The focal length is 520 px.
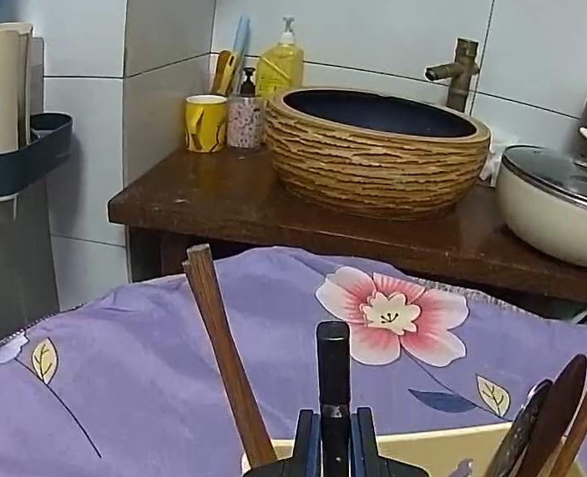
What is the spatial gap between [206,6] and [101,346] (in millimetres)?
828

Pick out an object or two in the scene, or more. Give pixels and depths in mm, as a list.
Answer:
- dark spoon (548, 424): 192 mm
- sink bowl (381, 157): 703 mm
- black utensil (335, 374): 120 mm
- purple floral cloth (88, 399): 386 mm

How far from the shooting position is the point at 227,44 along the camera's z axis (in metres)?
1.096

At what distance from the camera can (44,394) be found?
0.383 metres

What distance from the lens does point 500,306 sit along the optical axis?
1.783 feet

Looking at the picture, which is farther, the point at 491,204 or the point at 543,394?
the point at 491,204

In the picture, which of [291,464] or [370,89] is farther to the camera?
[370,89]

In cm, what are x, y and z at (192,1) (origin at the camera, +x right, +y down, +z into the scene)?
(-20.8, -47.9, 93.9)

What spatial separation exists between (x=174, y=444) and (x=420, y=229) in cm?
52.8

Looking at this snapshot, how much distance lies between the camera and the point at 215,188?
0.853 meters

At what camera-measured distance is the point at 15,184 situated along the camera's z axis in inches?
24.82

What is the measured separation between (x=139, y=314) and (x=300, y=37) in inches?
31.31

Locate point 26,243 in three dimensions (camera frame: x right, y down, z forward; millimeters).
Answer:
(-475, -1, 823)

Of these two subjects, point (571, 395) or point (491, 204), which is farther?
point (491, 204)

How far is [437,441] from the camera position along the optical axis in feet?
0.657

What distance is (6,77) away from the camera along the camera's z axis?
557 millimetres

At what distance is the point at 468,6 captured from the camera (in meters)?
0.970

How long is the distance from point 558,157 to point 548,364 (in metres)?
0.468
